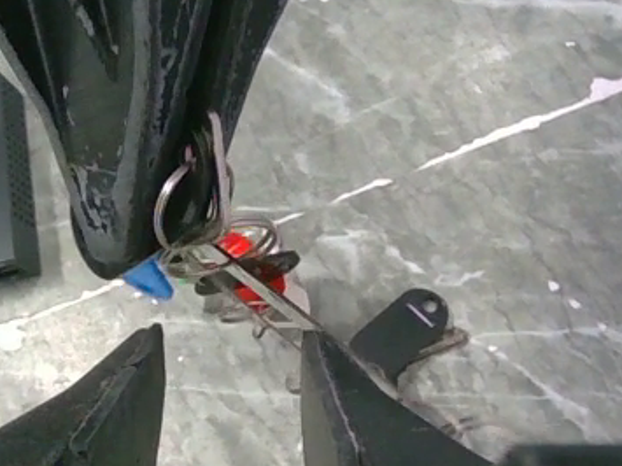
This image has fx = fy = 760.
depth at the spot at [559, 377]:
0.302 m.
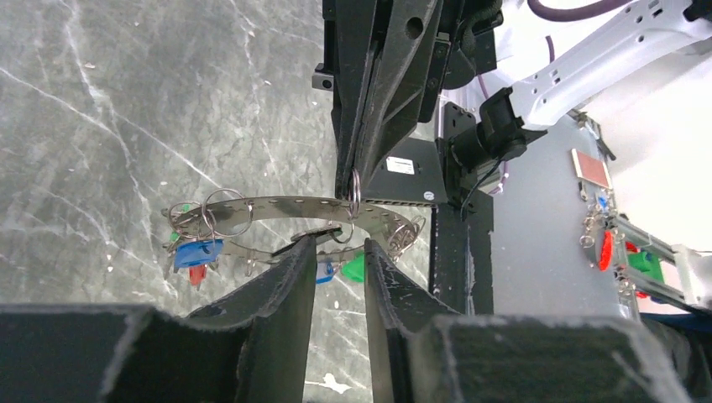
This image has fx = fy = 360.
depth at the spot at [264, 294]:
0.088 m.
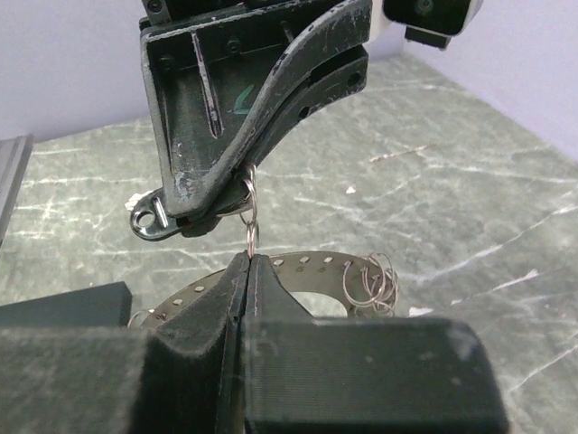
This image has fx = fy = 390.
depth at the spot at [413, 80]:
0.681 m.
